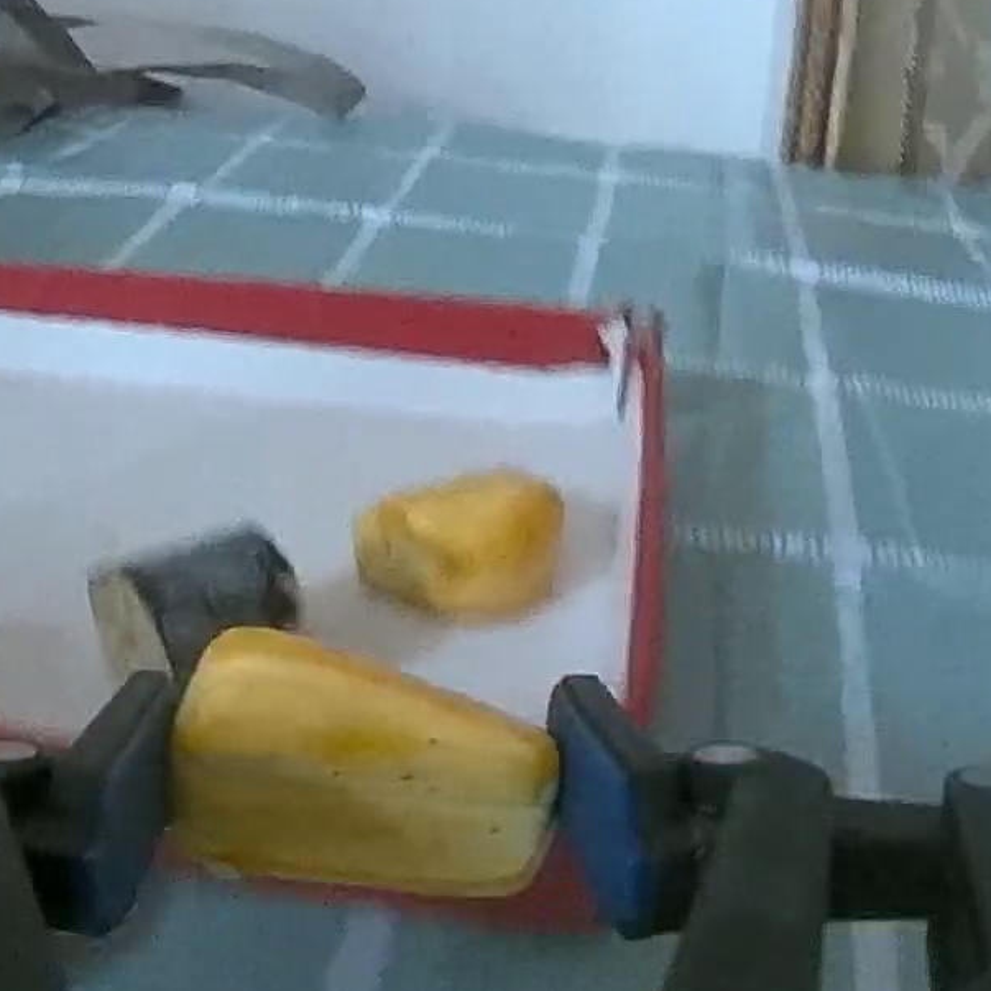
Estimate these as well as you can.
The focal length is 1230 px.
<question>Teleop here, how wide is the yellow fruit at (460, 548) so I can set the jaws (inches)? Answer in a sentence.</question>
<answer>I'd estimate 1.2 inches.</answer>
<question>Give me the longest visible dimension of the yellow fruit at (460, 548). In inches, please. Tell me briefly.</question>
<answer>1.8 inches.</answer>
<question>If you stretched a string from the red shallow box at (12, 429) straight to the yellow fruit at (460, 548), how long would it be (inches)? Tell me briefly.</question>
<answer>Around 5.8 inches.</answer>
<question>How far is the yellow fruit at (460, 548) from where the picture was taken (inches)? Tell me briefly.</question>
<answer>Depth: 10.3 inches.</answer>
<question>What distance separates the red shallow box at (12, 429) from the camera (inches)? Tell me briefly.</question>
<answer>About 13.5 inches from the camera.</answer>
